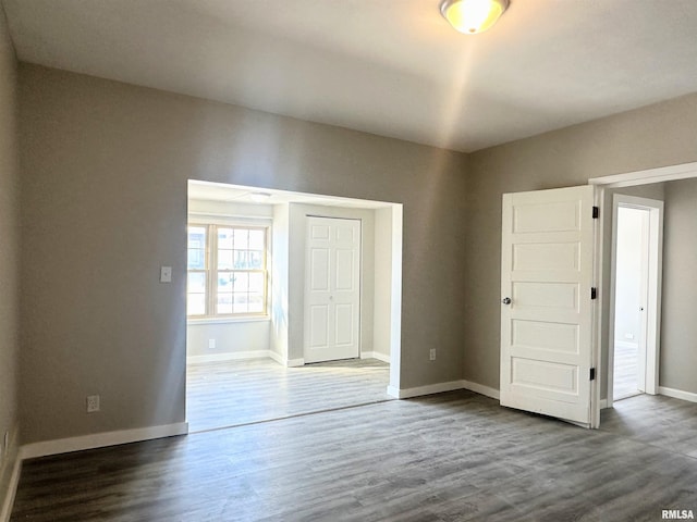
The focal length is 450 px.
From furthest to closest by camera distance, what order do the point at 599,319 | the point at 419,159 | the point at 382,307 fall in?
the point at 382,307, the point at 419,159, the point at 599,319

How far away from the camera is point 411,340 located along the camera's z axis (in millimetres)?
4734

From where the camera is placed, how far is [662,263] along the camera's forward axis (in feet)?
16.4

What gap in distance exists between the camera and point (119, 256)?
3.29 metres

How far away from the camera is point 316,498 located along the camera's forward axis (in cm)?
259

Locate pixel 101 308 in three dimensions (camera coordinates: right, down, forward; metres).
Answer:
(-1.79, 0.34, 3.24)

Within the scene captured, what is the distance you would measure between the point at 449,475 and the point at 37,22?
364cm

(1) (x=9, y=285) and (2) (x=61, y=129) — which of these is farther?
(2) (x=61, y=129)

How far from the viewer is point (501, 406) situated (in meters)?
4.42

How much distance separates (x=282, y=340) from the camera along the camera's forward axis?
6305mm

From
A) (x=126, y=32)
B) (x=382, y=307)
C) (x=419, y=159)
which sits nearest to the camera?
(x=126, y=32)

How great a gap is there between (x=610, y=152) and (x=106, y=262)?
13.6ft

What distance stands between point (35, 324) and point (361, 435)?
8.17 feet

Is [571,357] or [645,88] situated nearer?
[645,88]

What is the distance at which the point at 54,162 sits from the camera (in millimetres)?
3084

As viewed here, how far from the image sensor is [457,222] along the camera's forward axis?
199 inches

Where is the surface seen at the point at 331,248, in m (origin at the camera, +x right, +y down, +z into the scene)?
(-0.25, -0.18, 6.55)

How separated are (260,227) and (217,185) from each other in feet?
9.98

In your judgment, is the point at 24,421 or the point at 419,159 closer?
the point at 24,421

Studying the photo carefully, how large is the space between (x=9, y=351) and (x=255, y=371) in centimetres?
338

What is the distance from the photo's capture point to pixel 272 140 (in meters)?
3.89

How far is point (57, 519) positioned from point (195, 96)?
2.94 m

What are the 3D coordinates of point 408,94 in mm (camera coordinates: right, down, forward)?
(462, -1278, 3414)
